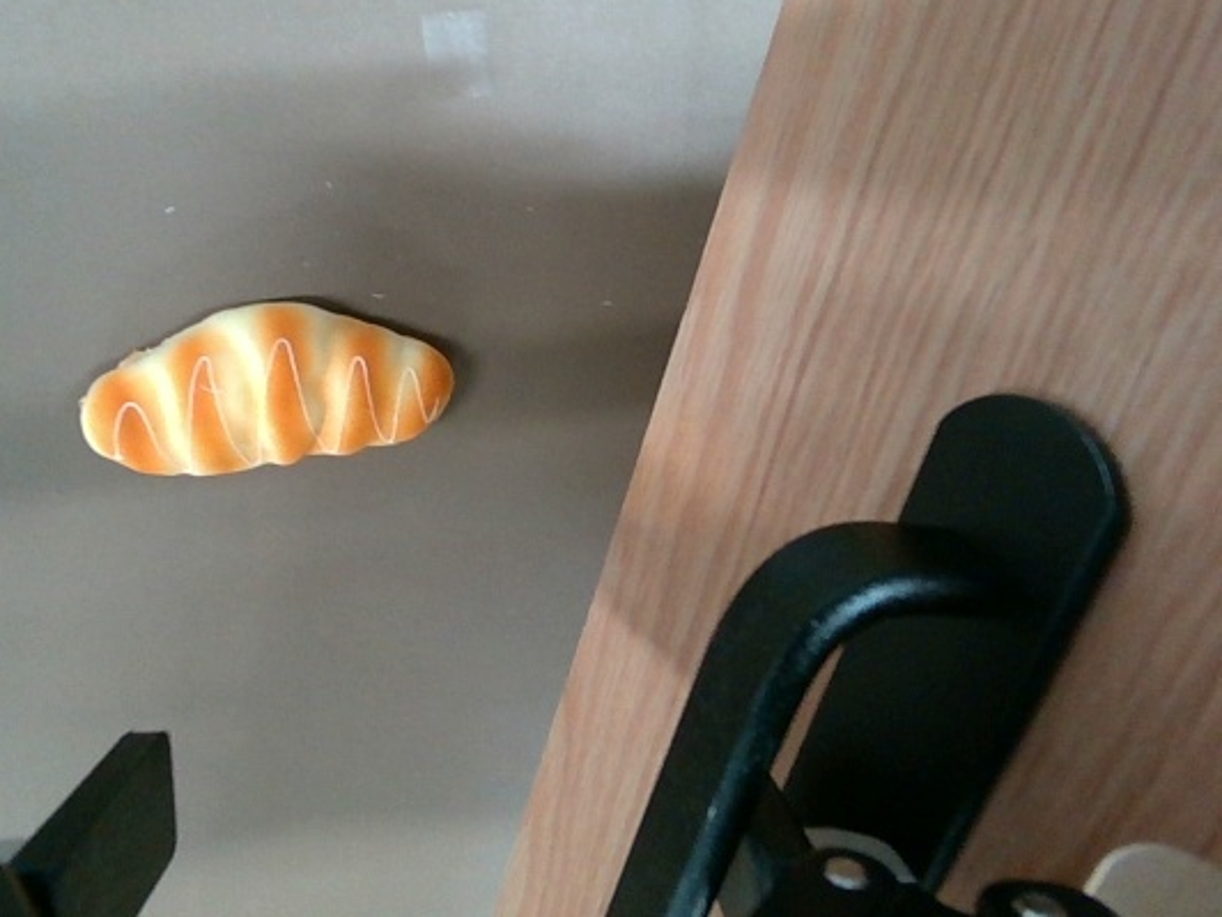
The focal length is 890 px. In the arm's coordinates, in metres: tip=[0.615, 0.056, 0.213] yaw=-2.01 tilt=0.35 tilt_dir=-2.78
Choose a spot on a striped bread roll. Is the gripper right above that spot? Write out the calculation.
Striped bread roll: pixel (269, 389)
Going straight down, the gripper lands at: (328, 371)
Gap right in the image ≈ -0.021 m
Gap up in the image ≈ -0.002 m
Image right, in the arm's axes = (cos(yaw), sin(yaw)) = (cos(-2.01), sin(-2.01)) = (-0.425, -0.905)
Image up, in the arm's axes = (-sin(yaw), cos(yaw)) = (0.905, -0.425)
Move = gap right × image right + gap up × image up = -0.021 × (-0.425, -0.905) + (-0.002) × (0.905, -0.425) = (0.007, 0.020) m
Goal = tip + move = (0.615, 0.056) + (0.007, 0.020) = (0.622, 0.076) m
Length of the move = √(0.007² + 0.020²) = 0.021 m
Lined up (within 0.02 m)? 0.021 ≥ 0.02, so no
